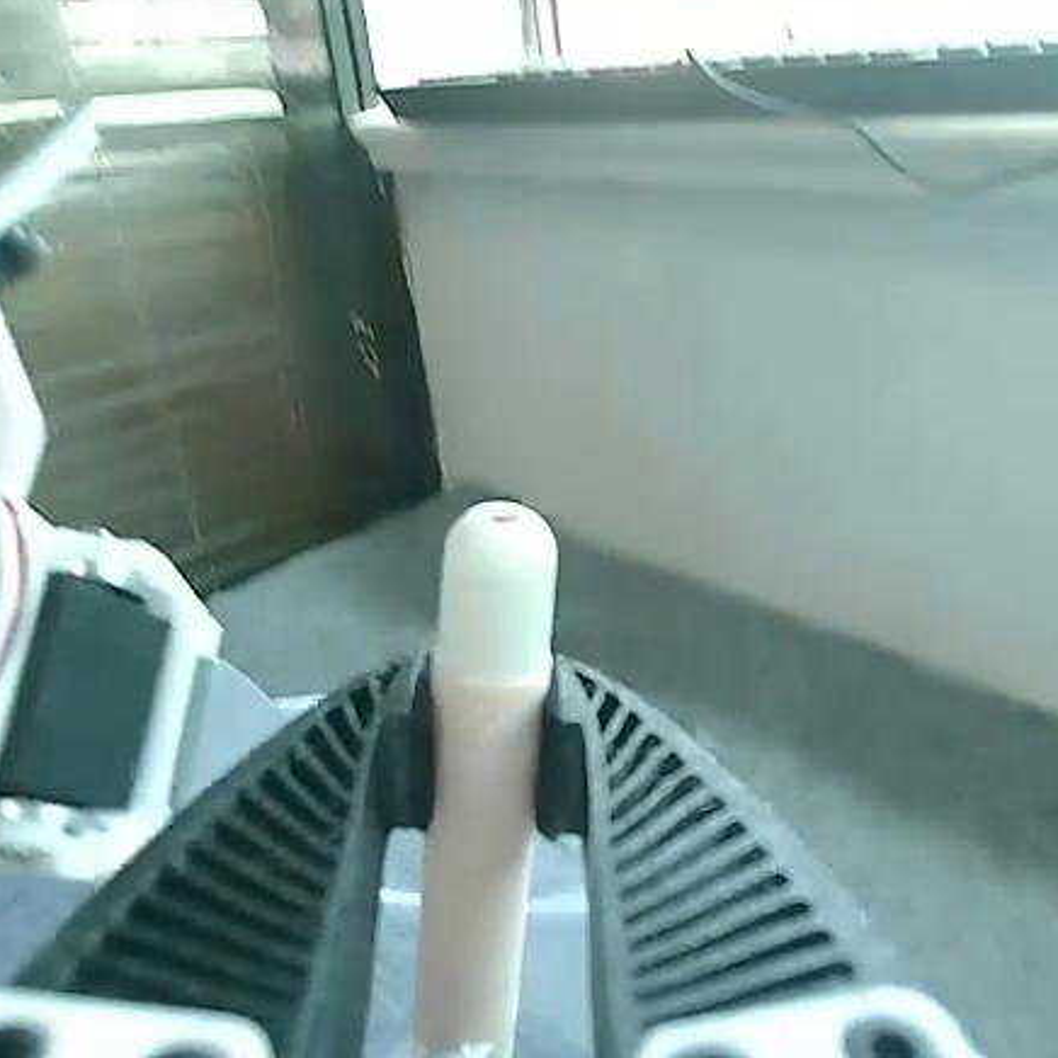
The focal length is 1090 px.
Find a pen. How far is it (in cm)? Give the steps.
Pixel: (488, 624)
Edges: (436, 776), (535, 786)
Span in the image = sqrt((535 - 436)**2 + (786 - 776)**2) = 100 px
Physical span ~ 1.1 cm
Distance = focal length * physical span / span in the image = 1090 * 1.1 / 100 = 12.0 cm
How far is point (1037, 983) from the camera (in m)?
0.40
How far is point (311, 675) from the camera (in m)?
0.65
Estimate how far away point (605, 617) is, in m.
0.67
